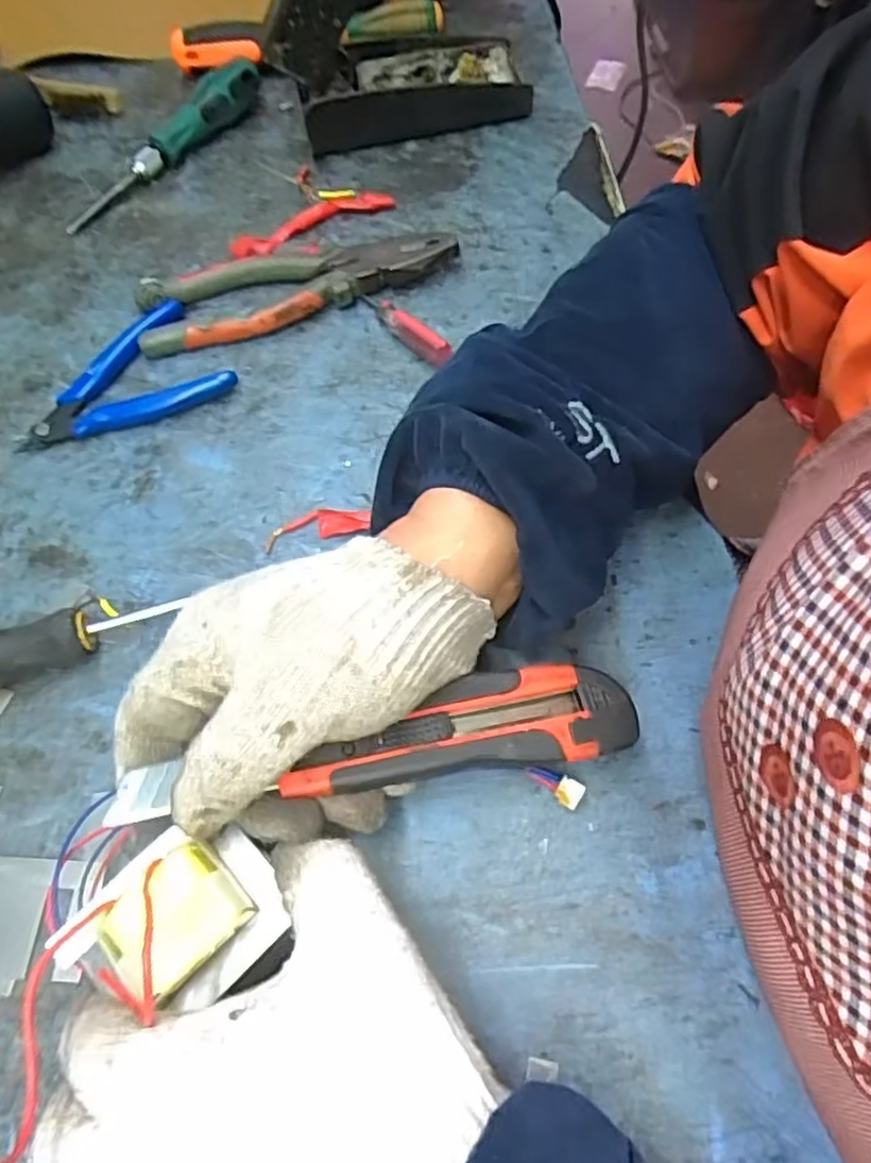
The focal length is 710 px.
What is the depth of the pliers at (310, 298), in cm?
43.1
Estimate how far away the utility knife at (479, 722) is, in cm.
27.9
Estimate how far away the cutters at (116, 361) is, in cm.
41.5
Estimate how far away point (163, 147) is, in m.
0.485
